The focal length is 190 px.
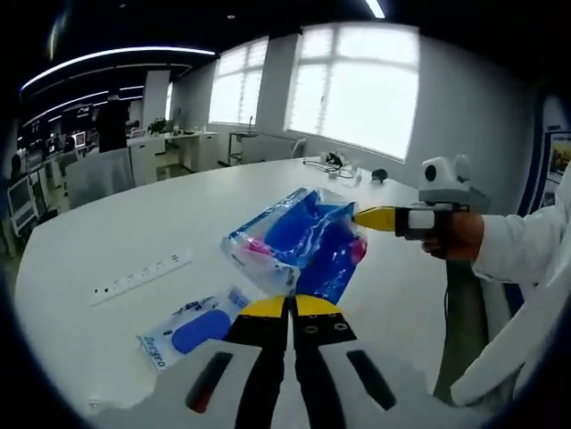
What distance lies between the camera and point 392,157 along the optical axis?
180.9cm

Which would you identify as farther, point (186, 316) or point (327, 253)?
point (186, 316)

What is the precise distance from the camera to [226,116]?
337.1cm

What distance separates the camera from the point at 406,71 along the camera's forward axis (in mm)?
1343

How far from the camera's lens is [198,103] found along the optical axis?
3842 millimetres

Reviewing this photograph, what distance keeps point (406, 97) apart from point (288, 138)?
1.698 metres

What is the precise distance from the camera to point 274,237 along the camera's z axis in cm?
15.6

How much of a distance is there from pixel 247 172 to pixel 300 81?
6.759 ft

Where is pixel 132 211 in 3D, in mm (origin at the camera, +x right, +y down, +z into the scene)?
(-564, -5, 495)

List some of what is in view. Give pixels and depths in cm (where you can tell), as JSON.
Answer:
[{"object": "clear plastic bag", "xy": [303, 237]}, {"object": "standing person", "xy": [111, 121]}, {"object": "white table", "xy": [107, 232]}, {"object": "flat blue-and-white packet", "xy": [192, 329], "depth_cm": 22.8}, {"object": "white power strip", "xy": [143, 275], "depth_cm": 29.8}]

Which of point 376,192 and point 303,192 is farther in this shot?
point 376,192

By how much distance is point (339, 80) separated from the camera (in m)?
1.892

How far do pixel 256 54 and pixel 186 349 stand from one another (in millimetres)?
3836

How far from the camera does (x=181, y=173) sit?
320.2 centimetres

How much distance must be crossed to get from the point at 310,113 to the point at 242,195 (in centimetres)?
208.3

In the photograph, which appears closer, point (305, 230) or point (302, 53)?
point (305, 230)

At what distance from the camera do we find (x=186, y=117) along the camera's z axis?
4348 mm

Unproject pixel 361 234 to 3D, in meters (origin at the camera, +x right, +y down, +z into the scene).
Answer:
(0.084, 0.026, 0.210)
